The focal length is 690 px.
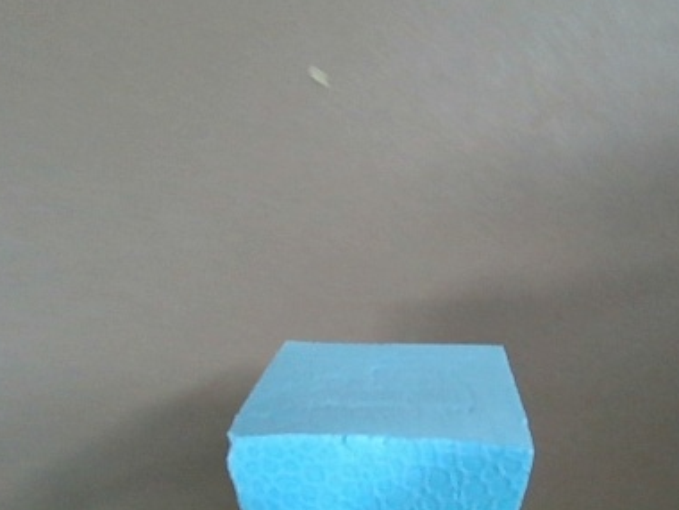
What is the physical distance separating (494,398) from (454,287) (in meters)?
0.131

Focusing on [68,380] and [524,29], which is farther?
[524,29]

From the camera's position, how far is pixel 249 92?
26.5 centimetres

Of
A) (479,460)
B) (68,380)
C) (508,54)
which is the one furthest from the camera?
(508,54)

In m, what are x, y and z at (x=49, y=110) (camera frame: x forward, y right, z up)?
(0.258, -0.099, 0.049)

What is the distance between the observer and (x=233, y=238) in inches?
10.42

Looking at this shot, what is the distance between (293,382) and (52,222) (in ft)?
0.470

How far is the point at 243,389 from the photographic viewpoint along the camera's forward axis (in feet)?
0.866

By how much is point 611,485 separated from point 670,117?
0.159m

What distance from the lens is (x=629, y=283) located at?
0.280 metres

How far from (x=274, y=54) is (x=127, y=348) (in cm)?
12.0

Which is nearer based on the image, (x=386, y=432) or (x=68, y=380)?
(x=386, y=432)

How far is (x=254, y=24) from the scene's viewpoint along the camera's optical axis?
266 millimetres

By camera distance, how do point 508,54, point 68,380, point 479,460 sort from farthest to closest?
1. point 508,54
2. point 68,380
3. point 479,460

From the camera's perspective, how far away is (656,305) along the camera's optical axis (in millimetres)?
281

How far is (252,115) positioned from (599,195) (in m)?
0.141

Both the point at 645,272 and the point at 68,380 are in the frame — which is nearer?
the point at 68,380

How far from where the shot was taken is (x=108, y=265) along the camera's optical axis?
0.259 m

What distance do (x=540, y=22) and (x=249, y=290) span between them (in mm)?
155

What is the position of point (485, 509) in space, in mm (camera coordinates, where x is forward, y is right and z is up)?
(126, 28, -48)

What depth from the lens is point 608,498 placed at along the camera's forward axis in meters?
0.280

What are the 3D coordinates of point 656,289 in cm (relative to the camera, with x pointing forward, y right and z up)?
(28.1, 13.5, -1.4)

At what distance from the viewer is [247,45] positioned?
265 mm
